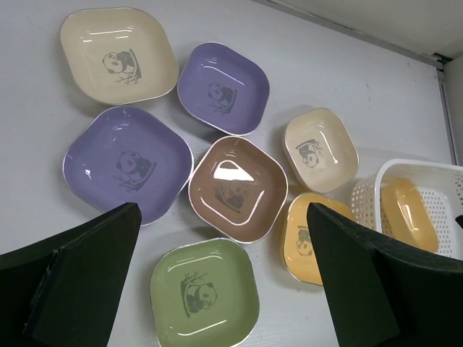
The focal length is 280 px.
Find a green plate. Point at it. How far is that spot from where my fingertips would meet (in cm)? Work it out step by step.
Where the fingertips would meet: at (222, 208), depth ≈ 14.9 cm
Green plate: at (203, 290), depth ≈ 40.2 cm
Forward = object depth − fingertip depth = 40.2 − 14.9 = 25.3 cm
Right of the fingertips ≈ -3.7 cm
Down from the fingertips ≈ 14.5 cm
Total distance = √(forward² + right² + down²) = √(25.3² + (-3.7)² + 14.5²) = 29.4 cm
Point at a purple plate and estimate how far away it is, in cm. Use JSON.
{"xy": [127, 158], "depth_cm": 39.7}
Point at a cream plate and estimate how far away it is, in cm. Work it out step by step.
Location: (119, 54)
Opposite edges: (69, 64), (168, 43)
Size in the image = √((168 − 69)² + (64 − 43)²) = 101 px
Physical size ≈ 14.2 cm
Depth = focal length × physical size ÷ size in the image = 280 × 14.2 ÷ 101 = 39.4 cm
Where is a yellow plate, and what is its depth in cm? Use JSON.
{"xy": [412, 227], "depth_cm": 57.5}
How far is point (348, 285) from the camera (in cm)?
10.0
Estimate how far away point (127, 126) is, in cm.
39.6
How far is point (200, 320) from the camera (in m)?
0.392
